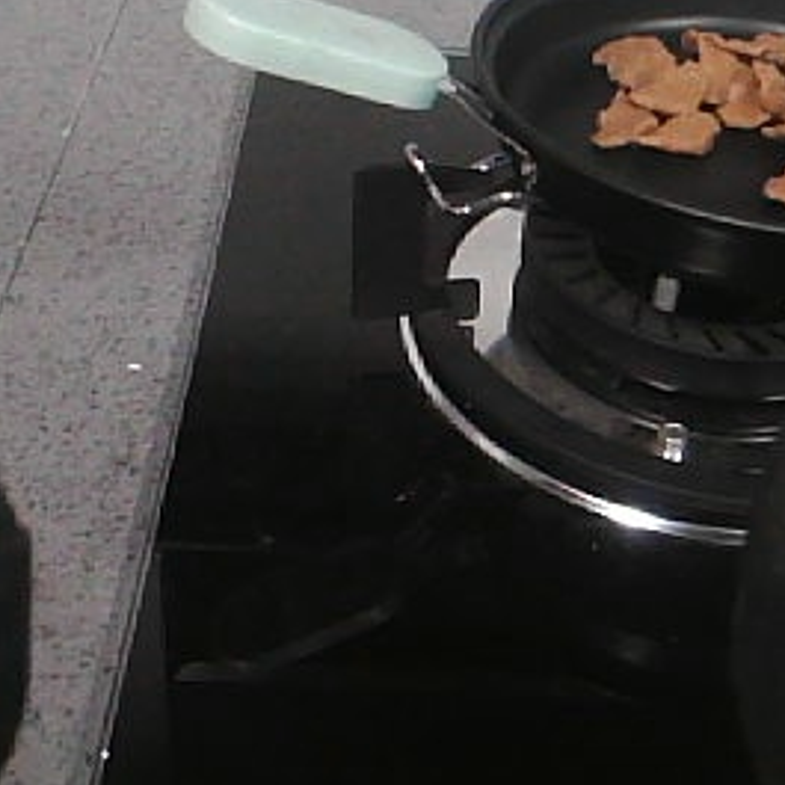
Okay, and how long is the pale green handle (cm)? Just the number.
6
